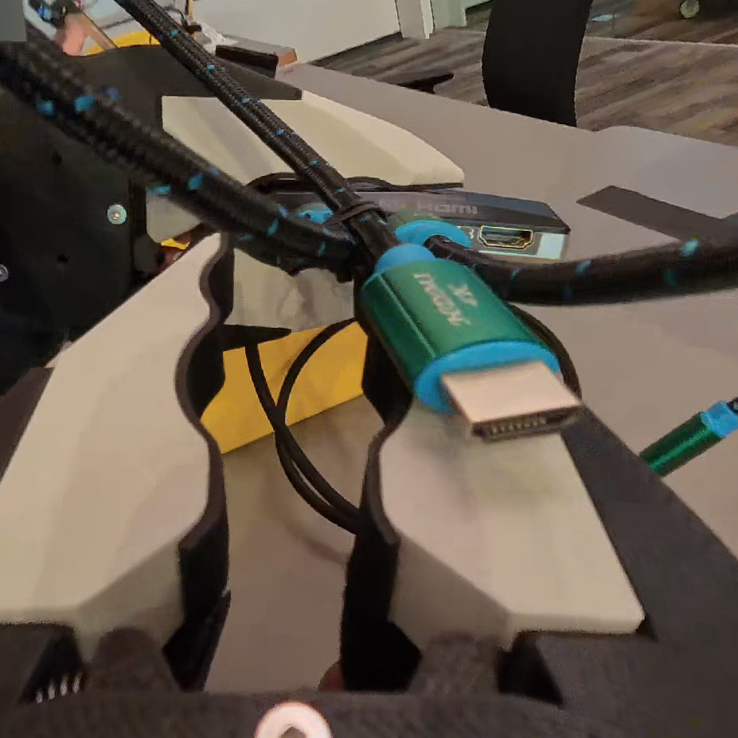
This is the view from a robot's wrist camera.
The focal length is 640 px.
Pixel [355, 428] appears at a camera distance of 473 mm.
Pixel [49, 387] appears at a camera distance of 86 mm.
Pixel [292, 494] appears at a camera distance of 433 mm.
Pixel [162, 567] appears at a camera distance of 68 mm.
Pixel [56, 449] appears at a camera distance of 77 mm.
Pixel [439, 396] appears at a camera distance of 88 mm.
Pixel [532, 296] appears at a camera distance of 104 mm.
